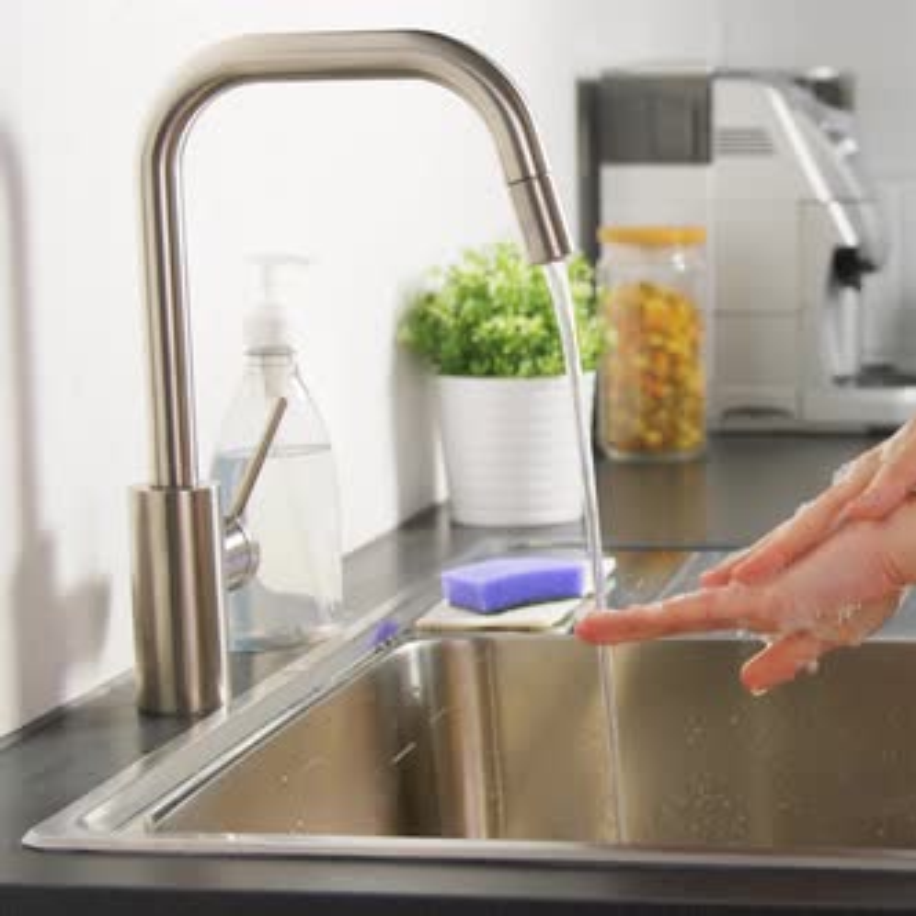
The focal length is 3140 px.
the soap dispenser bottle located at (282, 481) depth - 1.85 m
depth to the spot at pixel (304, 566) - 1.86 m
the spot at pixel (67, 539) camera depth - 1.74 m
distance from camera to the glass storage jar located at (652, 343) - 2.57 m
which nearer the jar lid located at (652, 235) vs the white plant pot located at (511, 448) - the white plant pot
